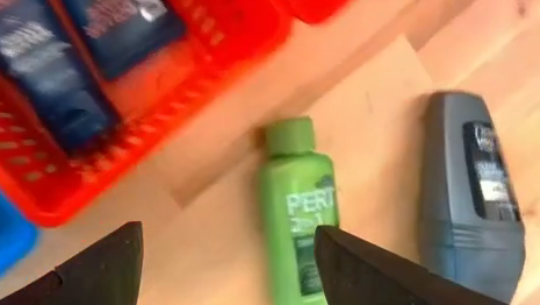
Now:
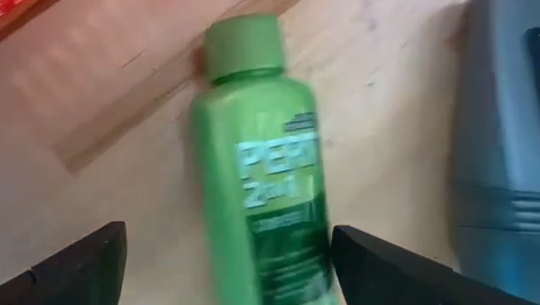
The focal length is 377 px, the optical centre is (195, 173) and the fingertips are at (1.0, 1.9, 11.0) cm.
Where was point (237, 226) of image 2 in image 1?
[285, 243]
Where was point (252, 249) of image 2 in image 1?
[296, 257]
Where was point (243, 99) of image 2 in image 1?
[290, 169]
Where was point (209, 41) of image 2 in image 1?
[268, 132]
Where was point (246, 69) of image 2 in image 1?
[292, 151]
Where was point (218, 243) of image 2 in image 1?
[273, 253]
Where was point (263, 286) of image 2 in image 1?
[301, 279]
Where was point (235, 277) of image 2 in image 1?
[282, 273]
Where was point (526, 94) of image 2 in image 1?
[461, 164]
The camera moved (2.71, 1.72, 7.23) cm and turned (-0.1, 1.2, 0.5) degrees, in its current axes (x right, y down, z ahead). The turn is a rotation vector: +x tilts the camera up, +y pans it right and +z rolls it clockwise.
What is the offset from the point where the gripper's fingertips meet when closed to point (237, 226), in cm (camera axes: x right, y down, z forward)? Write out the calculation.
Same point in image 1: (285, 243)
Lens distortion: small
With the camera's turn undone = (285, 243) rotated by (0.1, -1.2, -0.5) degrees = (277, 241)
Disparity in x = 277 - 237 = 40 px
Pixels from centre = 277 - 195 = 82 px
Depth = (focal length * move right - pixels from centre * move ahead) / disparity = (377 * 2.71 - 82 * 7.23) / 40 = (1021.67 - 592.86) / 40 = 428.81 / 40 = 10.7 cm
Right of the camera = (x - centre x) * depth / focal length = (237 - 195) * 10.7 / 377 = 1.2 cm
Down from the camera = (y - centre y) * depth / focal length = (226 - 173) * 10.7 / 377 = 1.5 cm
From the fingertips = (right, down, depth) - fingertips = (1.2, 1.5, 10.7) - (1.0, 1.9, 11.0) = (0.2, -0.4, -0.3) cm
Between the fingers? yes
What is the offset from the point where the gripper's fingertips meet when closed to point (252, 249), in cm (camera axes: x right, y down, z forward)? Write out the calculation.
Same point in image 1: (296, 257)
Lens distortion: small
With the camera's turn undone = (296, 257) rotated by (0.1, -1.2, -0.5) degrees = (288, 255)
Disparity in x = 288 - 252 = 36 px
Pixels from centre = 288 - 195 = 93 px
Depth = (focal length * move right - pixels from centre * move ahead) / disparity = (377 * 2.71 - 93 * 7.23) / 36 = (1021.67 - 672.39) / 36 = 349.28 / 36 = 9.7 cm
Right of the camera = (x - centre x) * depth / focal length = (252 - 195) * 9.7 / 377 = 1.5 cm
Down from the camera = (y - centre y) * depth / focal length = (249 - 173) * 9.7 / 377 = 2.0 cm
From the fingertips = (right, down, depth) - fingertips = (1.5, 2.0, 9.7) - (1.0, 1.9, 11.0) = (0.5, 0.1, -1.3) cm
Between the fingers? yes
